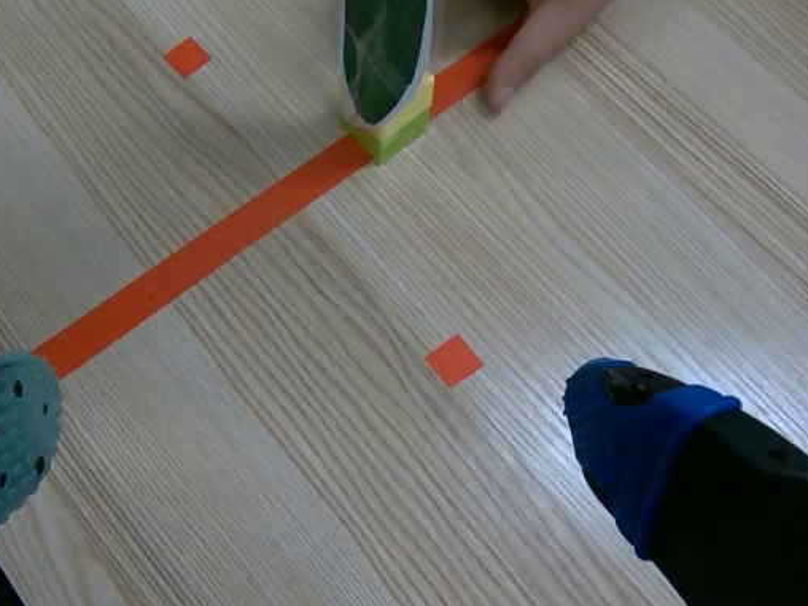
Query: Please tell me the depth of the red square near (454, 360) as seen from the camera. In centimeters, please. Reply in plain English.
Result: Roughly 28.7 cm.
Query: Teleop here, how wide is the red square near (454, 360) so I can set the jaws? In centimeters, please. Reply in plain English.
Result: Approximately 2.0 cm.
